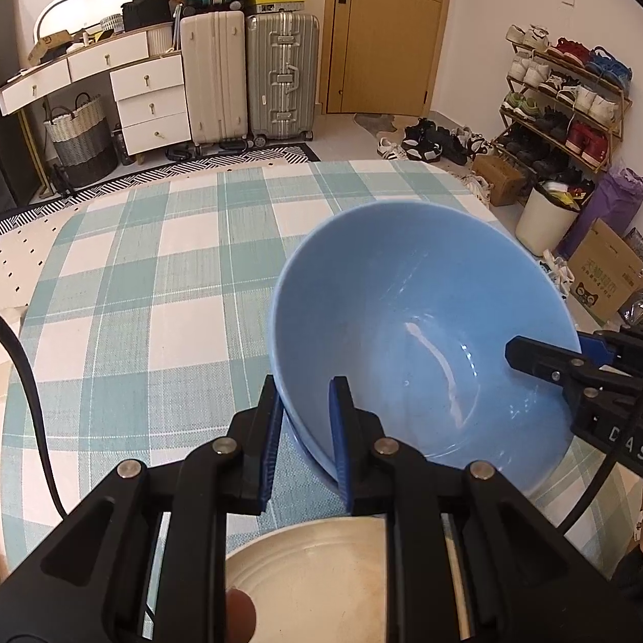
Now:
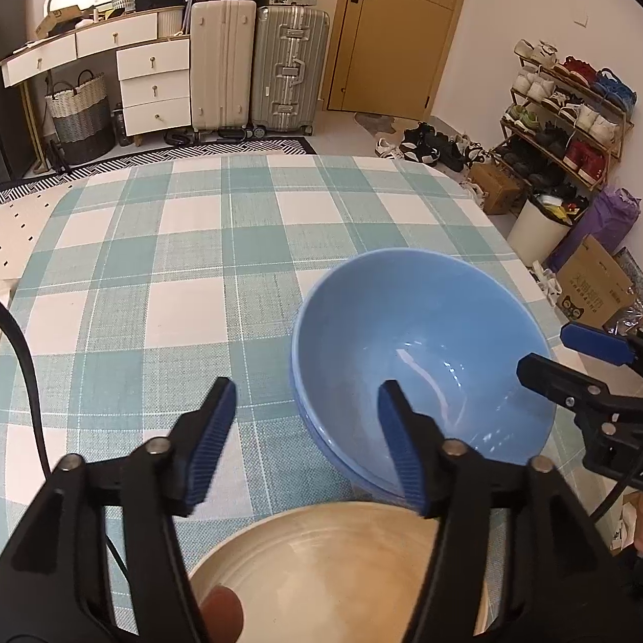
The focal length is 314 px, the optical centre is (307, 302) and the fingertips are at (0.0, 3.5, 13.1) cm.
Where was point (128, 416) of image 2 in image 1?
[135, 437]
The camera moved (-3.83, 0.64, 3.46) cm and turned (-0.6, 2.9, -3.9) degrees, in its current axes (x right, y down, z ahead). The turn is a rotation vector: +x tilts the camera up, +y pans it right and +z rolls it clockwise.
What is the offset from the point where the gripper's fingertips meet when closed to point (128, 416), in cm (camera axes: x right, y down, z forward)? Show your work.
Match in image 1: (135, 437)
Lens distortion: too large to triangulate
Estimated depth: about 24.9 cm
Right of the camera: about -17.0 cm
Down from the camera: about 10.9 cm
Offset = (right, down, depth) - fingertips = (-17.0, 10.9, 24.9) - (0.0, 3.5, 13.1) = (-17.0, 7.4, 11.8) cm
Would the fingertips close on that exact spot? no
